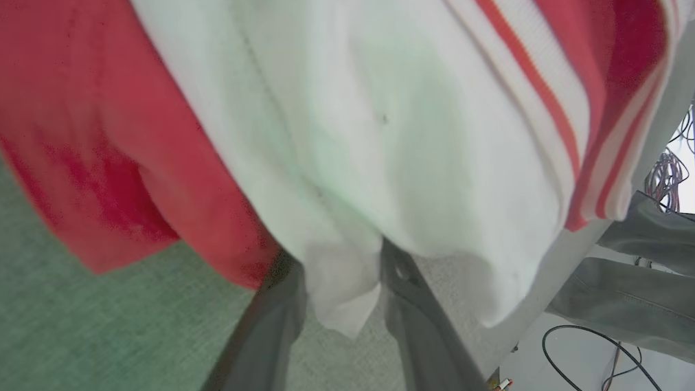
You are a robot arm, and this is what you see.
<question>I need the actual distance from the spot at (87, 356) to the spot at (186, 360), not the on-screen one. Roughly is fine.</question>
<answer>1 inch.</answer>
<question>Please estimate how far the spot at (38, 321) lies from the spot at (139, 361). Roughly is fine.</question>
<answer>1 inch.</answer>
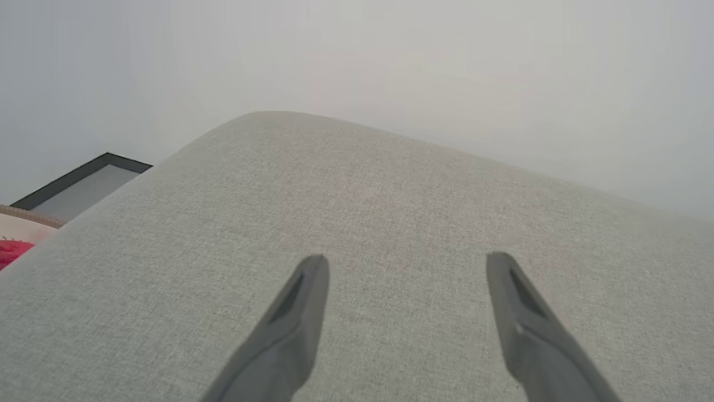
<question>I need the actual distance from the spot at (611, 134) to the spot at (116, 308), not the on-screen one. Roughly is fine.</question>
<answer>26 inches.</answer>
<question>Please estimate how far the spot at (300, 125) lies from the spot at (454, 139). Roughly is fine.</question>
<answer>12 inches.</answer>
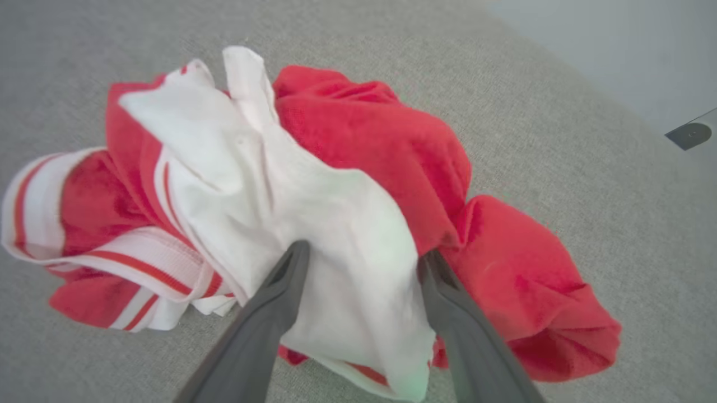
<question>I need the actual distance from the spot at (484, 355) to the spot at (641, 154), not the on-screen one. Roughly is fine.</question>
<answer>10 inches.</answer>
<question>Please estimate how far the spot at (54, 165) lies from the spot at (468, 76). Roughly is fine.</question>
<answer>9 inches.</answer>
